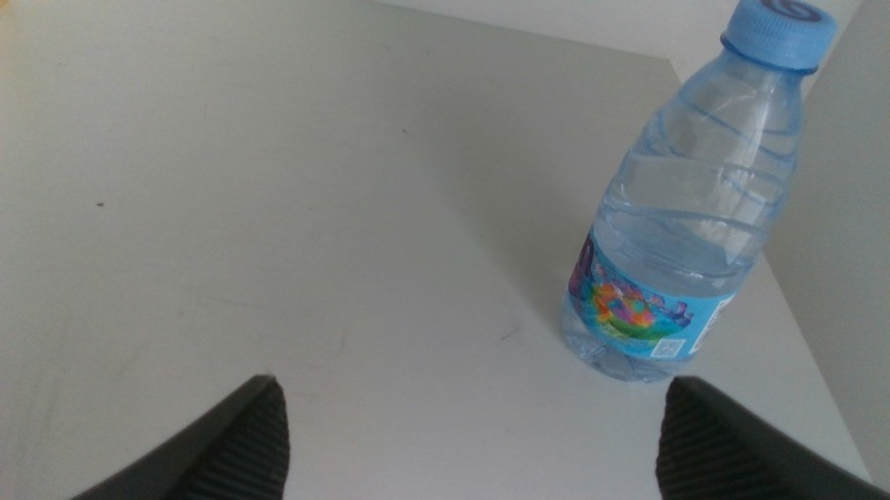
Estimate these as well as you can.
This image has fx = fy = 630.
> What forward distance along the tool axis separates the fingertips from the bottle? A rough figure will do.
12cm
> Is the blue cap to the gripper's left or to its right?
right
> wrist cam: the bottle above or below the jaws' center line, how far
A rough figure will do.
up by 1cm
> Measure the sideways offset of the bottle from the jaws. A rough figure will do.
right by 8cm
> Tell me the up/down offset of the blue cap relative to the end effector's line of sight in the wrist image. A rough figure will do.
up by 7cm
